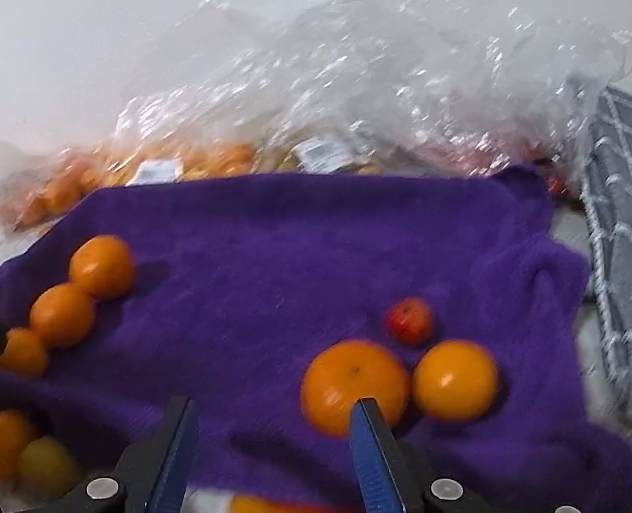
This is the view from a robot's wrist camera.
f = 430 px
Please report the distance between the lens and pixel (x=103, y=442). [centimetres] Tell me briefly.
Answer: The depth of pixel (x=103, y=442) is 14.4cm.
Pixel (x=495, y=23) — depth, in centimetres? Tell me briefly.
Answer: The range from the camera to pixel (x=495, y=23) is 25.2cm.
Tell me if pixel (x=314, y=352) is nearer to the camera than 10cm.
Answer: No.
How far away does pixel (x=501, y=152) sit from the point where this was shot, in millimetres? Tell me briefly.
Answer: Seen from the camera, pixel (x=501, y=152) lies at a depth of 301mm.
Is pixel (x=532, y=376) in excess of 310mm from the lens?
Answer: No.
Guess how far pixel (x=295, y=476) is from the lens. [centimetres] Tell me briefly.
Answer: The range from the camera to pixel (x=295, y=476) is 13.4cm.
